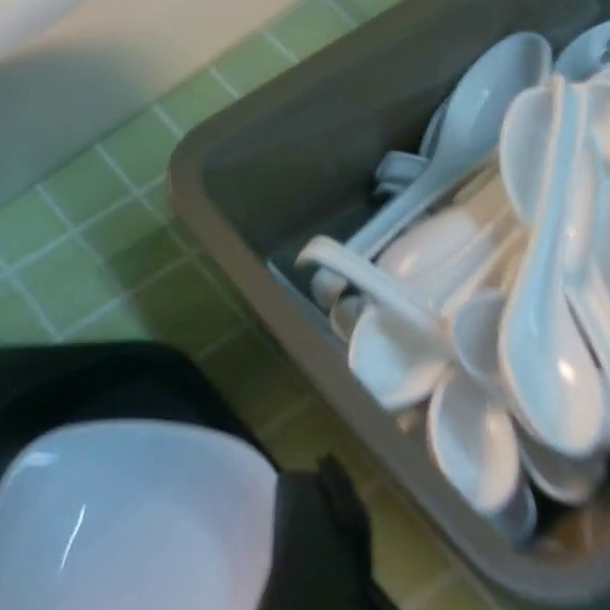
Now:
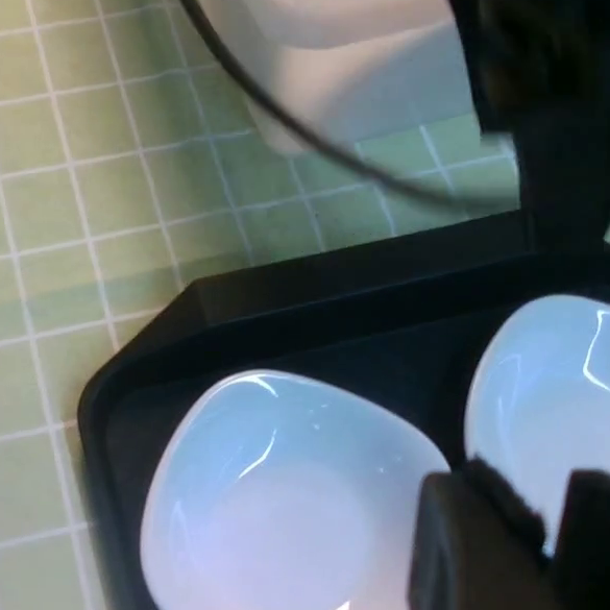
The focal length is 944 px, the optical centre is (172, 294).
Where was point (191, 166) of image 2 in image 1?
out of view
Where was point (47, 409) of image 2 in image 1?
out of view
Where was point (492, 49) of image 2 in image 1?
moved
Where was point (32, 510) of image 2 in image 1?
out of view
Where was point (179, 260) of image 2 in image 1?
out of view
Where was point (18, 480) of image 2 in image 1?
out of view
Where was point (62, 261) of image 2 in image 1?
out of view
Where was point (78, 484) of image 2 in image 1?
out of view
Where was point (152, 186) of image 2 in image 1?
out of view
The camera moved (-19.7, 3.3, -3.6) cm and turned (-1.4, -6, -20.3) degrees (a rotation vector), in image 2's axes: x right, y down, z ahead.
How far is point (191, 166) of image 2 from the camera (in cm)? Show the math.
Same point in image 1: out of view, so can't triangulate
Estimated depth ≈ 48.3 cm
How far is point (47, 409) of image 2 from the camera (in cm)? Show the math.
Same point in image 1: out of view, so can't triangulate
Estimated depth ≈ 43.3 cm
